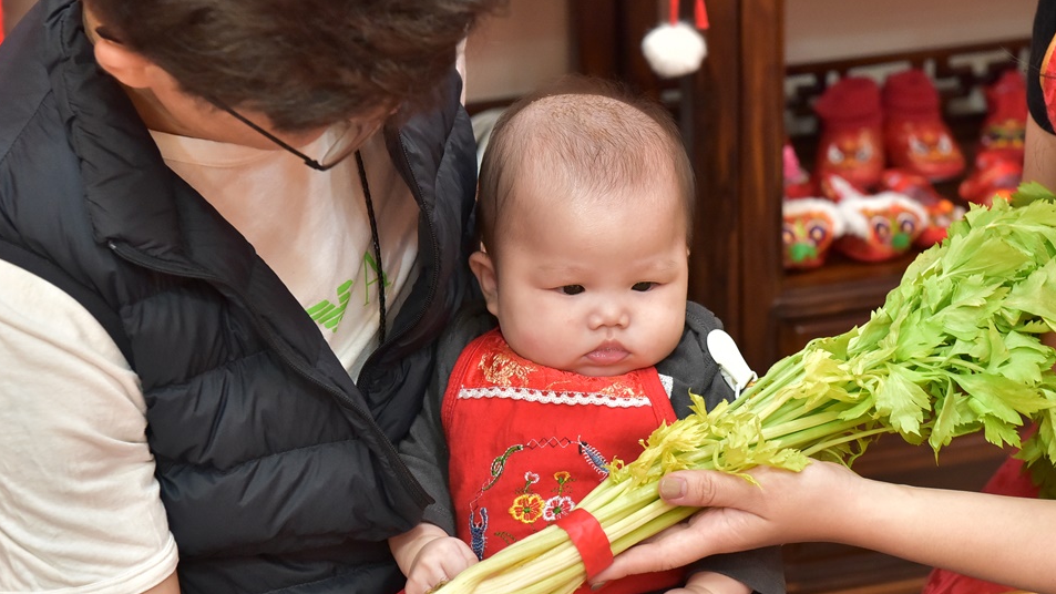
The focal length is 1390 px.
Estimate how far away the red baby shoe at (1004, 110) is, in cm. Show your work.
Opposite edges: (1011, 68), (1002, 150)
Physical size across the view ≈ 16.2 cm
Size in the image = √((1011 - 1002)² + (150 - 68)²) = 82 px
Distance = focal length · physical size / size in the image = 1390 · 16.2 / 82 = 274.6 cm
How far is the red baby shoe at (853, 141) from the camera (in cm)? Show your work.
Opposite edges: (858, 76), (859, 191)
Physical size across the view ≈ 21.7 cm
Size in the image = √((859 - 858)² + (191 - 76)²) = 115 px
Distance = focal length · physical size / size in the image = 1390 · 21.7 / 115 = 262.3 cm
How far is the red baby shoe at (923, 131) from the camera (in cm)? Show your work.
Opposite edges: (891, 74), (935, 181)
Physical size across the view ≈ 22.2 cm
Size in the image = √((935 - 891)² + (181 - 74)²) = 116 px
Distance = focal length · physical size / size in the image = 1390 · 22.2 / 116 = 266.0 cm
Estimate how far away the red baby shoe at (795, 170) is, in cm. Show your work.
Opposite edges: (788, 142), (791, 198)
Physical size across the view ≈ 10.6 cm
Size in the image = √((791 - 788)² + (198 - 142)²) = 56 px
Distance = focal length · physical size / size in the image = 1390 · 10.6 / 56 = 263.1 cm
